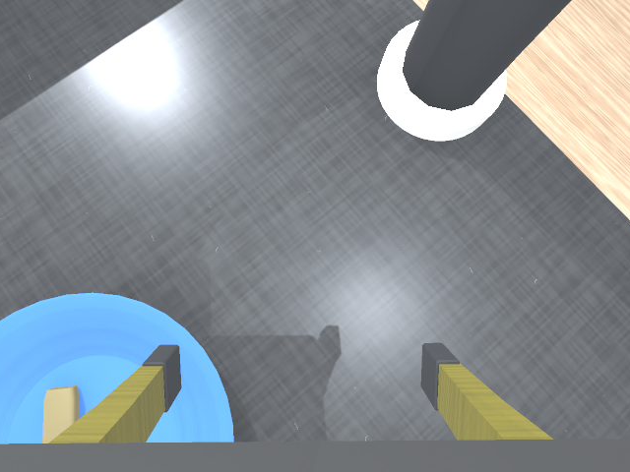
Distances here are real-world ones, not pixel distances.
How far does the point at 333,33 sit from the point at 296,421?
28.2 cm

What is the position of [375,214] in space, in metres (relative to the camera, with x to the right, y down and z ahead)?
(0.042, -0.015, 0.263)

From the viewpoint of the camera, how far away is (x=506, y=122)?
0.927ft

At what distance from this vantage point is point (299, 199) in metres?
0.262

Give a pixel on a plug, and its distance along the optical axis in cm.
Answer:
(59, 411), 21.5 cm

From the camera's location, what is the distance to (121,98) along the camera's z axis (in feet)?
0.878

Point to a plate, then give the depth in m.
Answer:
[68, 356], 0.228 m

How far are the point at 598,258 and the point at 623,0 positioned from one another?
151.1cm

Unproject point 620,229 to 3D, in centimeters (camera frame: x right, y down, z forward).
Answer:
(21.7, -0.4, 27.2)

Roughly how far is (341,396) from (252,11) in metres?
0.292

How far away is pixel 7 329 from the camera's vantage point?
214 mm

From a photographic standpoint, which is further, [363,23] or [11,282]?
[363,23]

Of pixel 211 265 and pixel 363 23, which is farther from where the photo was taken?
pixel 363 23

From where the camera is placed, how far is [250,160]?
26.5 cm

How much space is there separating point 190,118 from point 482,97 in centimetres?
20.9

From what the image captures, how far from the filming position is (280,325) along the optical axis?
0.245m

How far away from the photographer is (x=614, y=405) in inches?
9.81

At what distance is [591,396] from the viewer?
249mm
